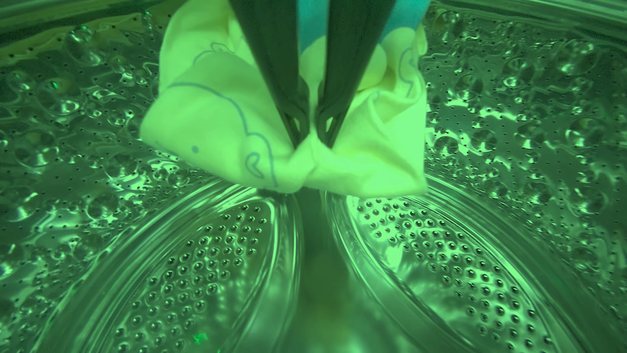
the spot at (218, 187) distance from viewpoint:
31.5 centimeters
